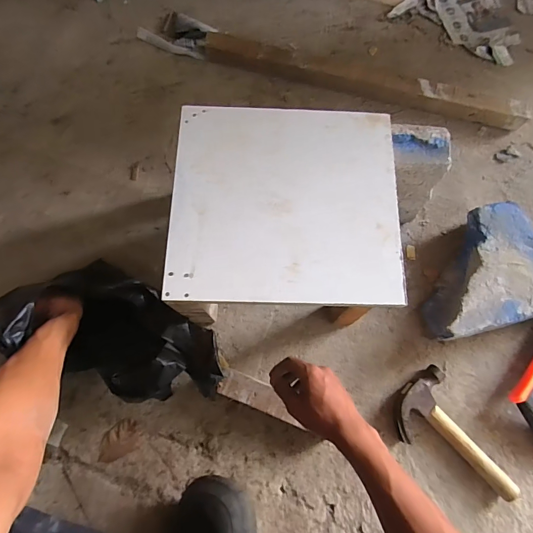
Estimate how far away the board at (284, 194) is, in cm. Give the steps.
Edges: (169, 215), (399, 215)
Real size ≈ 29.9 cm
Size in the image = 399 - 169 = 230 px
Focal length ≈ 360 px
Distance = focal length * real size / size in the image = 360 * 29.9 / 230 = 46.8 cm
